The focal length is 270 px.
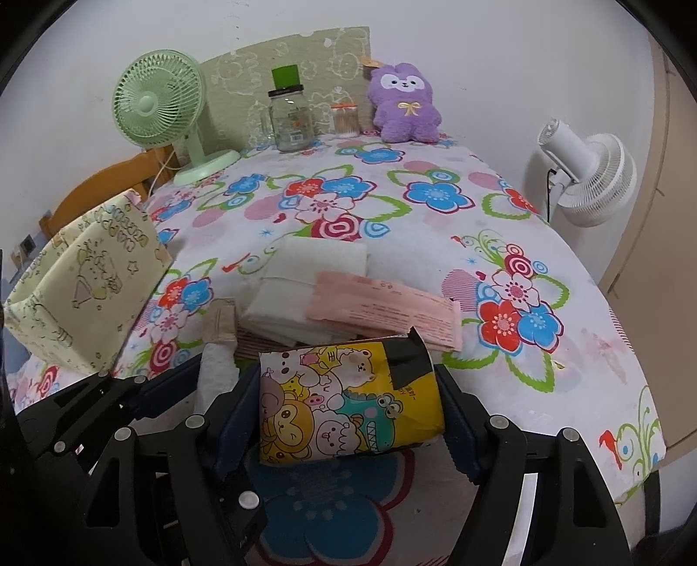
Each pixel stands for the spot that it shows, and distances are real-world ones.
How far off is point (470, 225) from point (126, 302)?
326 mm

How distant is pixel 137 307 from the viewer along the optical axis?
0.637 ft

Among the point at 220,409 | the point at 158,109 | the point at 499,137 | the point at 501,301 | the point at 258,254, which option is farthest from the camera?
the point at 499,137

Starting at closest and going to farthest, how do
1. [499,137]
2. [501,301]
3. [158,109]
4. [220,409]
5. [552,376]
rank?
[220,409], [552,376], [501,301], [158,109], [499,137]

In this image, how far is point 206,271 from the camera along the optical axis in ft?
0.743

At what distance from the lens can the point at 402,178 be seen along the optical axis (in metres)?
0.317

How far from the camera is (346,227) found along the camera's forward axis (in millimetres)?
247

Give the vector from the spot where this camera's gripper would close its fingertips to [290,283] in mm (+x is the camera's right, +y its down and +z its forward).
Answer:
(-36, -46, 36)

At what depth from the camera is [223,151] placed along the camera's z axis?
53.9 cm

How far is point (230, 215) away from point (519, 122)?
73.5 cm

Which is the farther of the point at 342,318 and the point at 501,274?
the point at 501,274

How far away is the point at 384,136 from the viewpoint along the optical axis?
44.8 cm

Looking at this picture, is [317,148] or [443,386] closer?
[443,386]

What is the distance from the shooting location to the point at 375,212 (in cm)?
25.9

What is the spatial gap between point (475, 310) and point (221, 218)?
29.7 cm

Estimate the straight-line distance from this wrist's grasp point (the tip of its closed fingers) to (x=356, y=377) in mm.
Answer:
27

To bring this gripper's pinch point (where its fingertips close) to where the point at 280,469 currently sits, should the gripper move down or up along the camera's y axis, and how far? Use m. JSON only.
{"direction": "down", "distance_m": 0.047}

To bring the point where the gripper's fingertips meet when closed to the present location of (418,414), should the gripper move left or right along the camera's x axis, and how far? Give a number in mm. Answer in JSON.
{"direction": "right", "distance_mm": 25}

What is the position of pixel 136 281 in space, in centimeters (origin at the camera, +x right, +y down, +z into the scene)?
(-19.4, -1.6, 19.3)

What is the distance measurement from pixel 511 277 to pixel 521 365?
7.7 cm

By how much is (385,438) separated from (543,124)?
0.851 metres

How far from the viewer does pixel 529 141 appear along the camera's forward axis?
1.717 feet

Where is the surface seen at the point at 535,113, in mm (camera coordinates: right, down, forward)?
(514, -502, 458)

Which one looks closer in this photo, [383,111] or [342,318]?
[342,318]

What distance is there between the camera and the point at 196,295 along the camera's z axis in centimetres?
20.6

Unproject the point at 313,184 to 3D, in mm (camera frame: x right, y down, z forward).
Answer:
(-43, -151, 331)

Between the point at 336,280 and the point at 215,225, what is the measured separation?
21.3 cm
